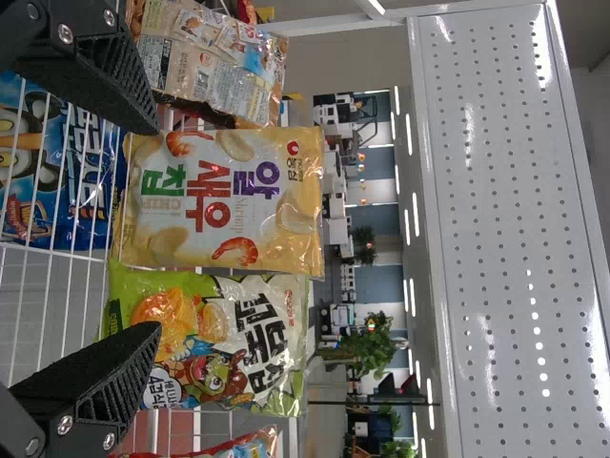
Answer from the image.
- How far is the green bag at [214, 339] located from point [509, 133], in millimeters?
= 419
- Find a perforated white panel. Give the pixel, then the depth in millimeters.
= [515, 229], 432 mm
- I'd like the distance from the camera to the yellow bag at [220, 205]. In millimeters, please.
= 416
